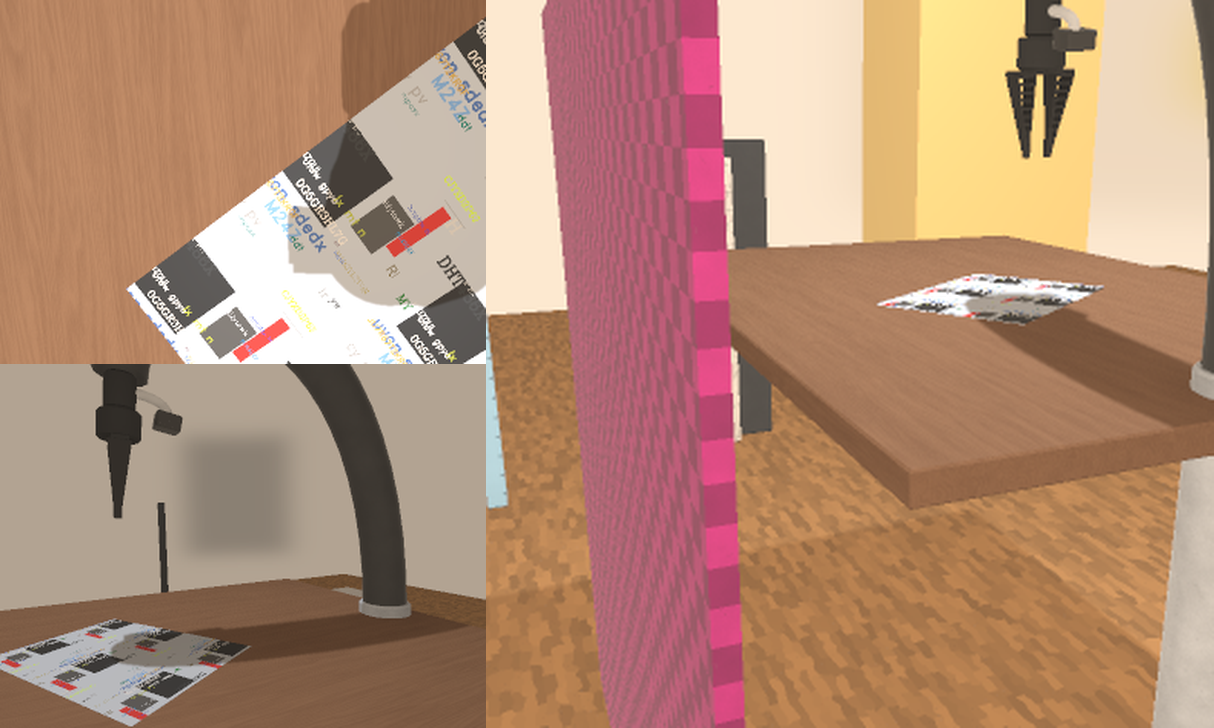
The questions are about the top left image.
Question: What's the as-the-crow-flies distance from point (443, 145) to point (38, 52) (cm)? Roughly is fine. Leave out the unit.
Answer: 24

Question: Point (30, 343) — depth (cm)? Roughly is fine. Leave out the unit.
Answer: 35

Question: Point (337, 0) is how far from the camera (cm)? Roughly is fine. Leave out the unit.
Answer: 30

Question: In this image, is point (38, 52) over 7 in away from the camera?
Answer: yes

